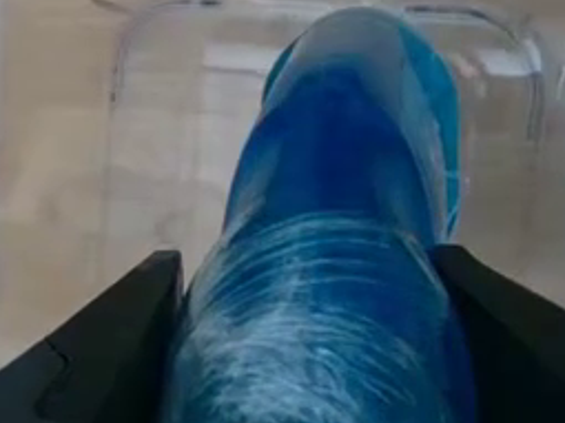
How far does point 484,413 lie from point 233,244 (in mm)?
35

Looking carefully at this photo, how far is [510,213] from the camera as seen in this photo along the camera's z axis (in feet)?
0.714

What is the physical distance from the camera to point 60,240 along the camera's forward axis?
0.269m

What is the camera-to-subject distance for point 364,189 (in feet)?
0.302

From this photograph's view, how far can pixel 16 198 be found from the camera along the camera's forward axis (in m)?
0.273

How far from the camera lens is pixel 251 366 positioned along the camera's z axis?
0.073 meters

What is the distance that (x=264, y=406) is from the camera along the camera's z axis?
0.070 metres

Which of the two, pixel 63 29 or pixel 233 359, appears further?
pixel 63 29

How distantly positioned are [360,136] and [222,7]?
15.5 cm

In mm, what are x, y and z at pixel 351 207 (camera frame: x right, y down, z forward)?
(8, -1, 89)

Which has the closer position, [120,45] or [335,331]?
[335,331]

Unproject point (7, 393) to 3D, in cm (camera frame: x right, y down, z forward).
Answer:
(-2.4, 1.6, 6.3)

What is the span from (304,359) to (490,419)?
28 mm

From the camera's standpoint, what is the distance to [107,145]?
25.9cm

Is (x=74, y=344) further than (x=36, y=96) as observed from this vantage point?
No

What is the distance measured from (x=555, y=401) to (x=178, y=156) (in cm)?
19.2

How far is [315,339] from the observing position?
0.074 m

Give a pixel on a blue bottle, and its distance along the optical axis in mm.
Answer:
(337, 227), 85 mm
